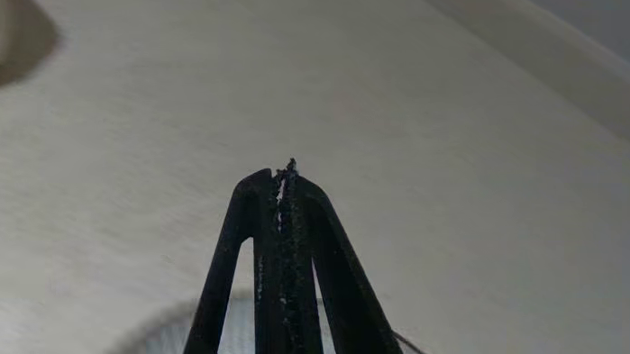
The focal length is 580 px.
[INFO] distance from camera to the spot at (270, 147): 39.3 cm
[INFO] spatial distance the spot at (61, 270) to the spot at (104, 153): 9.1 cm
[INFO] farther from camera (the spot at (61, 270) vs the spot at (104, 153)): the spot at (104, 153)
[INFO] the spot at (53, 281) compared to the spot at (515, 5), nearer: the spot at (53, 281)
